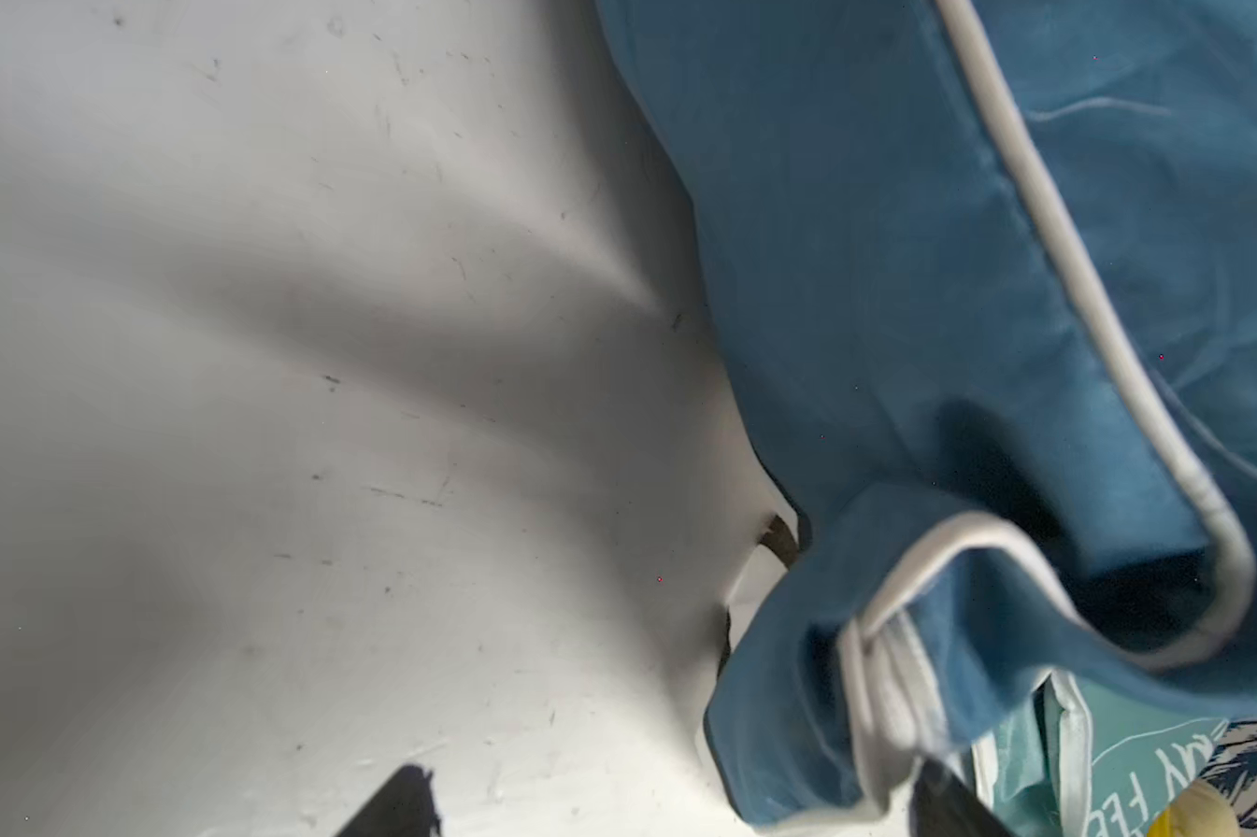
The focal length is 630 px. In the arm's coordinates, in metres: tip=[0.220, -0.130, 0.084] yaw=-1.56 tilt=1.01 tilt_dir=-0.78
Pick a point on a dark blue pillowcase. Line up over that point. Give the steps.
Dark blue pillowcase: pixel (986, 273)
Where the gripper would land: (439, 714)
Gap right in the image ≈ 0.012 m
Gap up in the image ≈ 0.068 m
Image right, in the arm's axes = (cos(yaw), sin(yaw)) = (cos(-1.56), sin(-1.56)) = (0.011, -1.000)
Image up, in the arm's axes = (-sin(yaw), cos(yaw)) = (1.000, 0.011)
Move = gap right × image right + gap up × image up = 0.012 × (0.011, -1.000) + 0.068 × (1.000, 0.011) = (0.068, -0.011) m
Goal = tip + move = (0.220, -0.130) + (0.068, -0.011) = (0.288, -0.141) m
Distance to move = √(0.068² + (-0.011)²) = 0.069 m
Lined up to begin with (within 0.02 m)? 0.069 ≥ 0.02, so no
